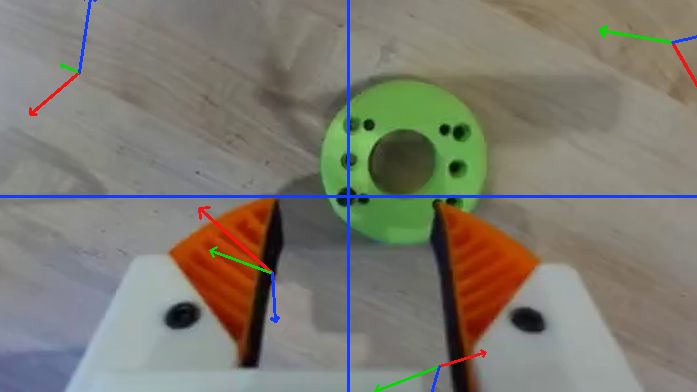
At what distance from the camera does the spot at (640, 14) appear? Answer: 258 mm
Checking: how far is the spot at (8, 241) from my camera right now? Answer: 287 mm
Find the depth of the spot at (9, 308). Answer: 292 mm
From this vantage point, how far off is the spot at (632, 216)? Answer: 271 mm
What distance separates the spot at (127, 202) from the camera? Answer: 281 mm
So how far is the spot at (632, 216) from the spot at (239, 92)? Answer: 239 mm
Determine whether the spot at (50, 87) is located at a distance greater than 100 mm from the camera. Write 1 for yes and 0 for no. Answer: 1
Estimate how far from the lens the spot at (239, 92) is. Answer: 271 mm
